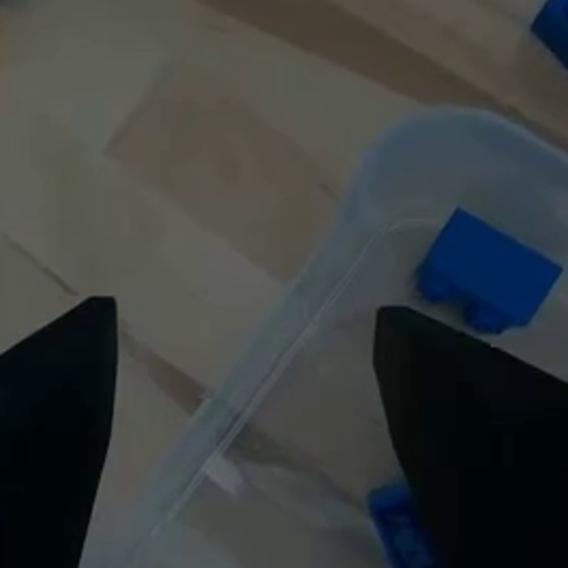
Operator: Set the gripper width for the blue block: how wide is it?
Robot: 0.032m
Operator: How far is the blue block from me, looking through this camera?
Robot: 0.192m
